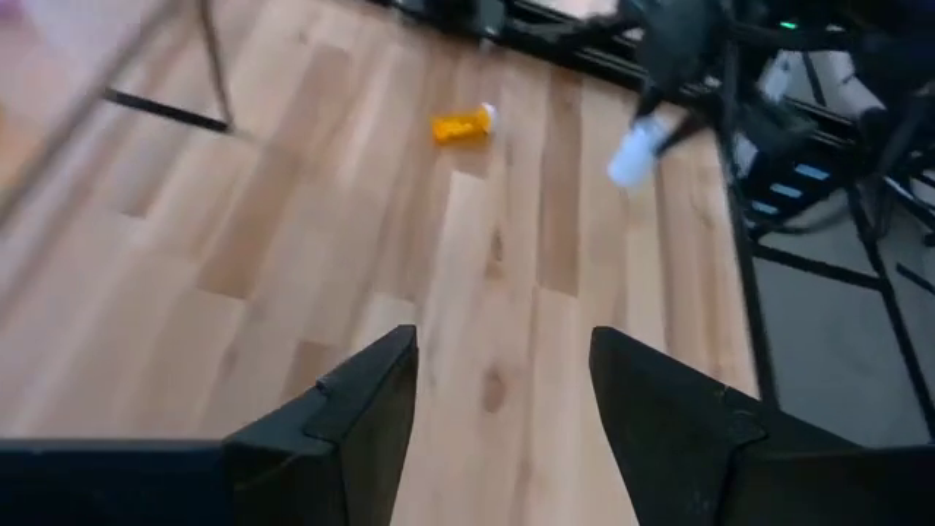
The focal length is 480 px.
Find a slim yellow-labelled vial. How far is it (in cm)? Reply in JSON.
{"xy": [456, 126], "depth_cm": 46.8}
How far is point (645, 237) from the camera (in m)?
0.485
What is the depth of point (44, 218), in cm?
33.8
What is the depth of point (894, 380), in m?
1.600
